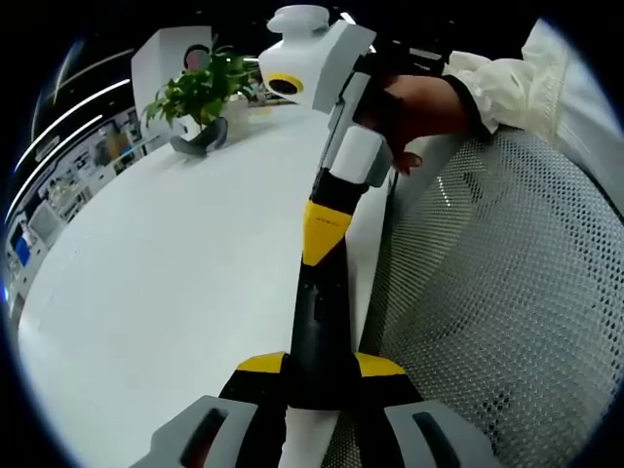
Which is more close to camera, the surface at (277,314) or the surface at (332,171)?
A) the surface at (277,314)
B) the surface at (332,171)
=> B
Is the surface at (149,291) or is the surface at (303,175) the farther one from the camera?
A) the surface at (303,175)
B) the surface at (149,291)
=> A
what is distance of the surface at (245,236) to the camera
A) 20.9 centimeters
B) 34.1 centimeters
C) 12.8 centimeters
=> A
